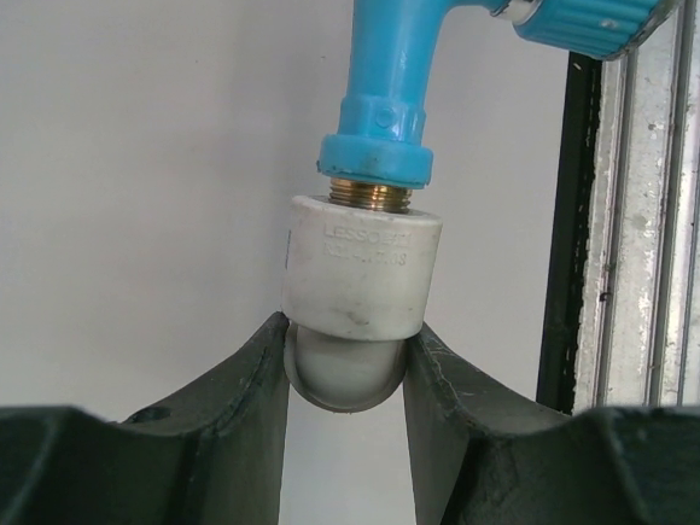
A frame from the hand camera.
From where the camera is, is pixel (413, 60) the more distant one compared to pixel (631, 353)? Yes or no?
No

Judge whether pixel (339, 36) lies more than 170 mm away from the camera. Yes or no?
Yes

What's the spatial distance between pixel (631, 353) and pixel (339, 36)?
Pixel (631, 353) and pixel (339, 36) sit about 303 mm from each other.

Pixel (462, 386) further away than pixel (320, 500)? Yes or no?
No

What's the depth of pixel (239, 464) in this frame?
From the viewpoint of this photo, pixel (239, 464) is 74 mm away.

